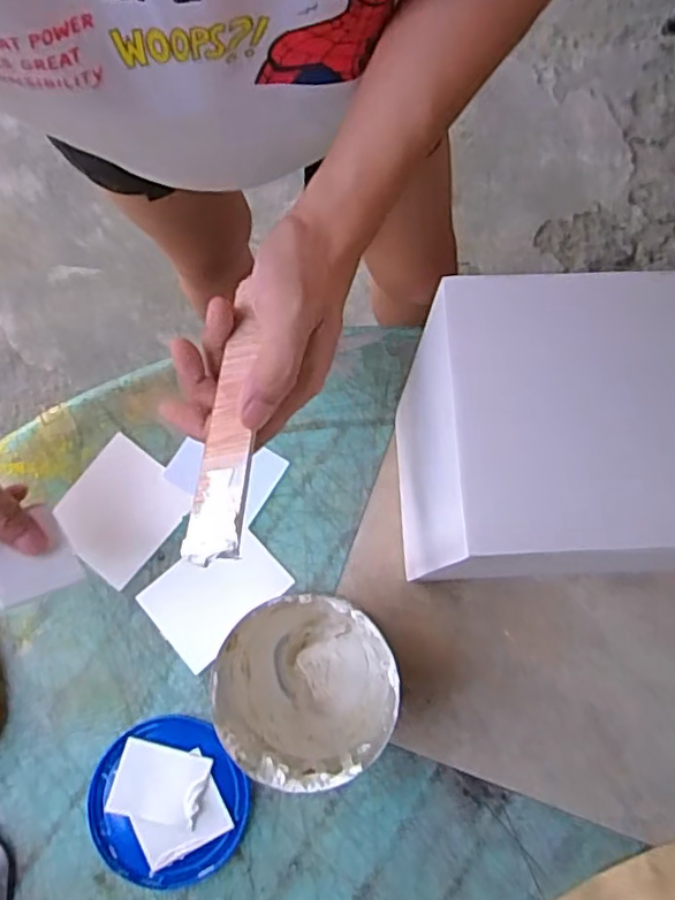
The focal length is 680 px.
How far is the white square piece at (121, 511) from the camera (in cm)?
48.1
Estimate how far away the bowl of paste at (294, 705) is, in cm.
41.2
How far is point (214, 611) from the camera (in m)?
0.476
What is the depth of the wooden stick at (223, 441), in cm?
33.0
